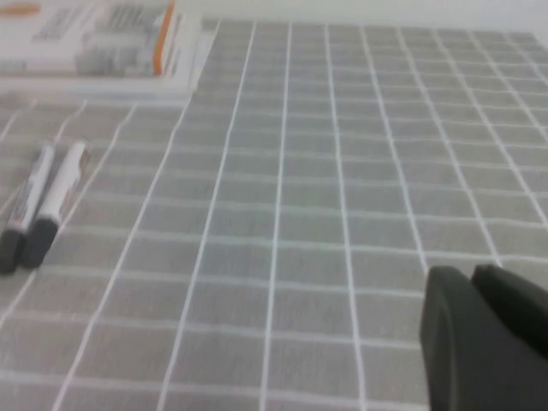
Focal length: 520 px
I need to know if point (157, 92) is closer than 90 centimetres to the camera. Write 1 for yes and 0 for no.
1
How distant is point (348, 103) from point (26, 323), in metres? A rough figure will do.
about 0.36 metres
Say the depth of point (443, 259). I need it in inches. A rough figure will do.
about 13 inches
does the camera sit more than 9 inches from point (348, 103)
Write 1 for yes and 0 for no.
1
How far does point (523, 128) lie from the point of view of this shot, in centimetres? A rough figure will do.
about 48 centimetres
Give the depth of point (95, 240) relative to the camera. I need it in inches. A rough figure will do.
about 13 inches
